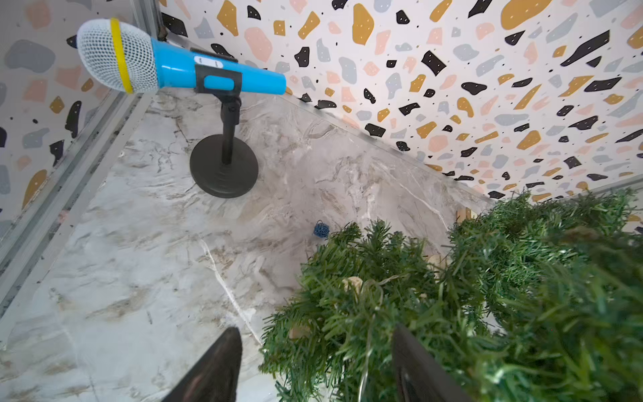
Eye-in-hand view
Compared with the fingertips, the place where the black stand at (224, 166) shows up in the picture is higher.
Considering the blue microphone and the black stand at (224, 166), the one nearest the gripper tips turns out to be the blue microphone.
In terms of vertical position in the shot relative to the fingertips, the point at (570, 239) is further up.
